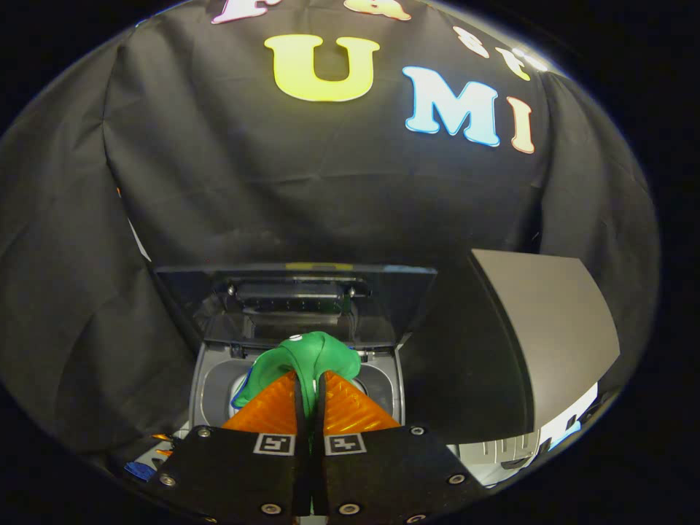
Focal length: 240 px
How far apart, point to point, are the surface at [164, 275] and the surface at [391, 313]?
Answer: approx 0.337 m
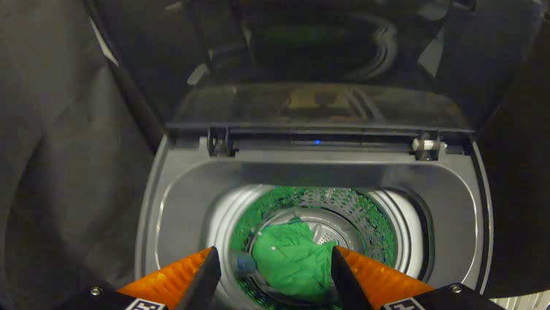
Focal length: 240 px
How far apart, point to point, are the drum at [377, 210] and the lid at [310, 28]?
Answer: approx 0.261 m
